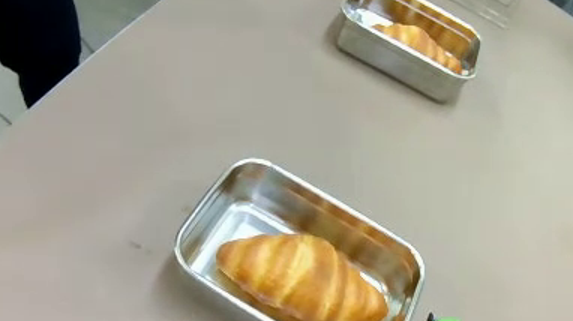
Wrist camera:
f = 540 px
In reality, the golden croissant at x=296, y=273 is 0.068m wide.
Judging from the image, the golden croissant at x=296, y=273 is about 0.143m long.
